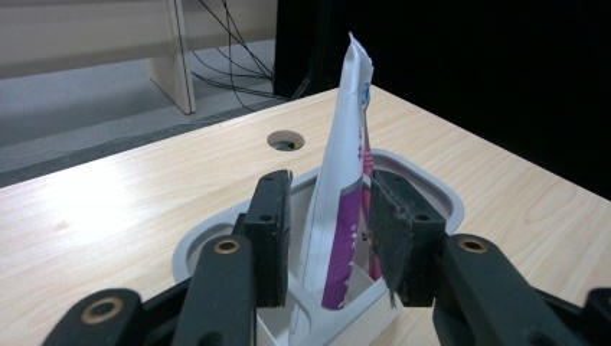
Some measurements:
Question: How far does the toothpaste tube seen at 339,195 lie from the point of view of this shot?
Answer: It's about 14.7 centimeters away.

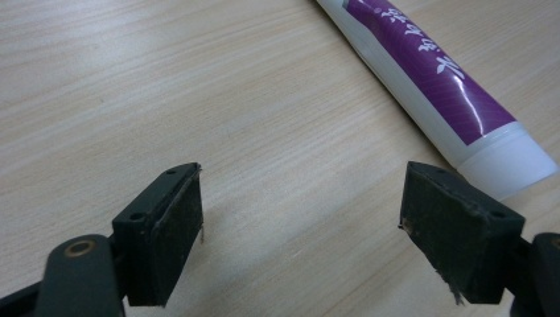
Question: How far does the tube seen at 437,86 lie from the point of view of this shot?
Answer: It's about 12.6 centimeters away.

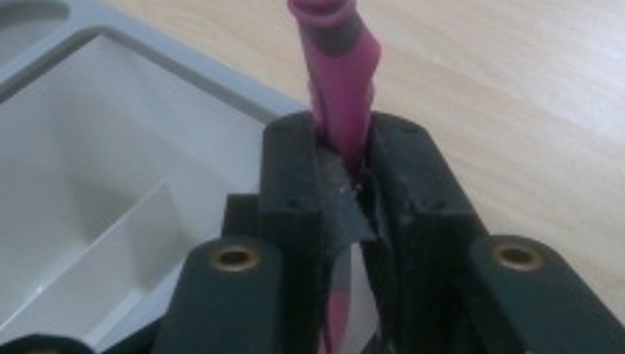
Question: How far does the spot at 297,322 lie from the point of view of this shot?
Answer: It's about 7.7 centimeters away.

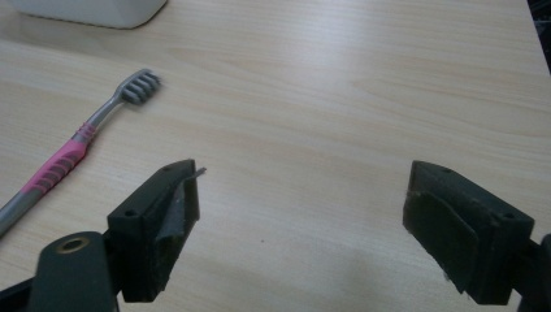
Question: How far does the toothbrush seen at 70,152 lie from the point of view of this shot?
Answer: It's about 16.7 centimeters away.

